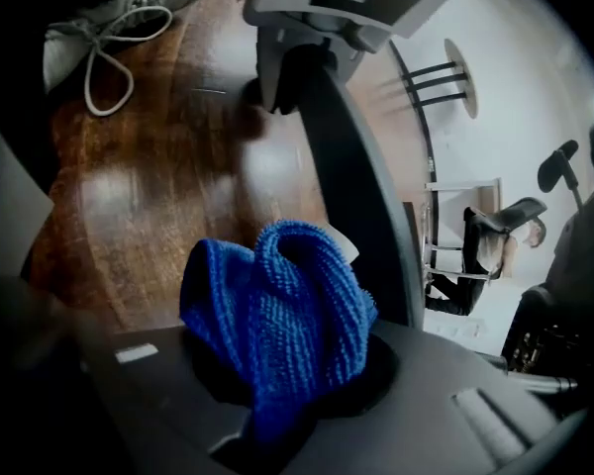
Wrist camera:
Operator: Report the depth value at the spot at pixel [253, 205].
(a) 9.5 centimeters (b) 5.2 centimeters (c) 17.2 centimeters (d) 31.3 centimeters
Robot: c
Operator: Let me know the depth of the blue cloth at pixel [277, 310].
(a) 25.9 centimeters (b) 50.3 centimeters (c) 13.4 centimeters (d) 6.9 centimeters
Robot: d
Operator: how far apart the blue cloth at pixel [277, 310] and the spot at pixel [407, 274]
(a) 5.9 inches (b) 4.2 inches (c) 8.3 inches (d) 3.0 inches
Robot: d
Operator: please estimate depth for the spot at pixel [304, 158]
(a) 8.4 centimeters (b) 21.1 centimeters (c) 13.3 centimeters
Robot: b
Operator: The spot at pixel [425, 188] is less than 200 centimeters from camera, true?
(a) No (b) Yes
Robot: b
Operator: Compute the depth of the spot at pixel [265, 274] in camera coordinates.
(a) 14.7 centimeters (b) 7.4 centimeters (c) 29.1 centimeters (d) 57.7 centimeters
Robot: b
